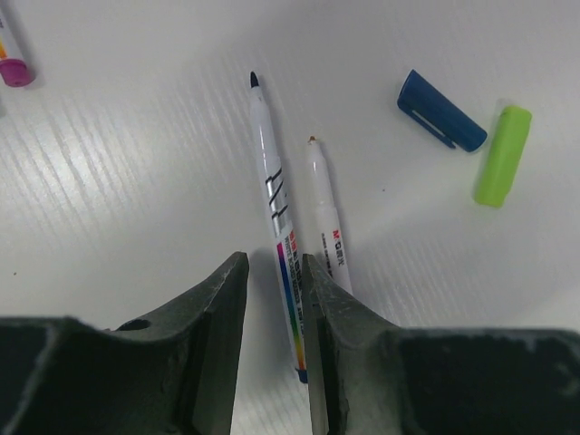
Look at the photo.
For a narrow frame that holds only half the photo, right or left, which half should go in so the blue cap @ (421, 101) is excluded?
Left.
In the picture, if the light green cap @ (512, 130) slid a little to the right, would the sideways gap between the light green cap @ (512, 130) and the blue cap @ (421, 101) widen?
Yes.
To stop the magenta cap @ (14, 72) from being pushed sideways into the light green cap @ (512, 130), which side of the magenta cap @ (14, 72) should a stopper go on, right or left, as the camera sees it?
Right.
